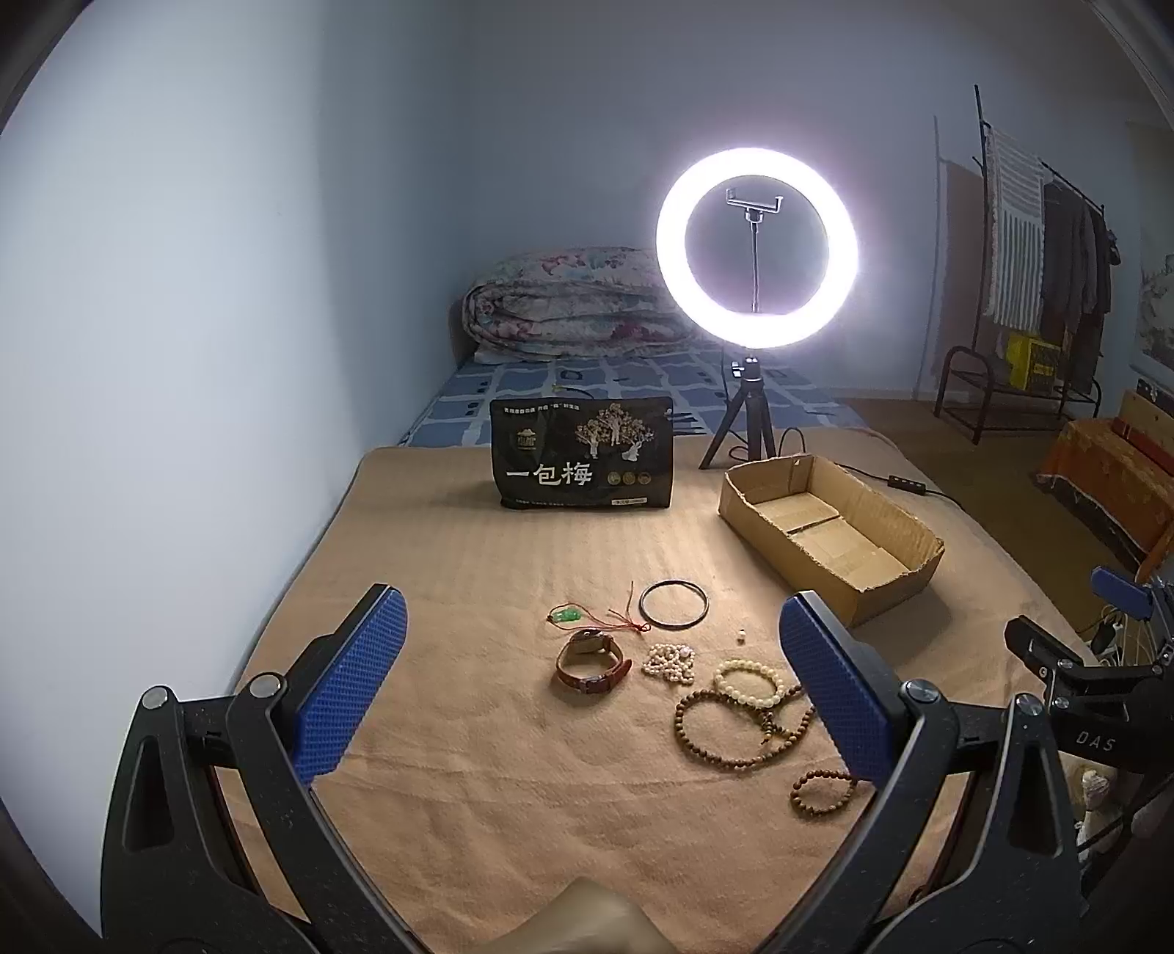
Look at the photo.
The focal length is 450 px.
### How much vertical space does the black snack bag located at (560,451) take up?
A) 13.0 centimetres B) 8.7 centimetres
A) 13.0 centimetres

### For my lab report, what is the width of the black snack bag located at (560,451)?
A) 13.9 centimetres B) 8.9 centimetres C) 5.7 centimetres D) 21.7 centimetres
A) 13.9 centimetres

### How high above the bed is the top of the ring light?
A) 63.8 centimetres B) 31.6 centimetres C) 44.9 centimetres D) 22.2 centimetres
C) 44.9 centimetres

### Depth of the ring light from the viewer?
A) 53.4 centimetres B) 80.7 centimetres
A) 53.4 centimetres

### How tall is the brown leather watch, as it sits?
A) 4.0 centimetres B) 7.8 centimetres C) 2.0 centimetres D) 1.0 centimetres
C) 2.0 centimetres

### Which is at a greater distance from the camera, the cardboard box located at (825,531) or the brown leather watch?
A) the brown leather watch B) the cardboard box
B) the cardboard box

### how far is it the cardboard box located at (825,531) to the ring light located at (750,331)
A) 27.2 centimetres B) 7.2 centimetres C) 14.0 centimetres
A) 27.2 centimetres

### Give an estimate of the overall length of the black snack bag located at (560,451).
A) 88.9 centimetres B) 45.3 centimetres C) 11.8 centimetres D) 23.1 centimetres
D) 23.1 centimetres

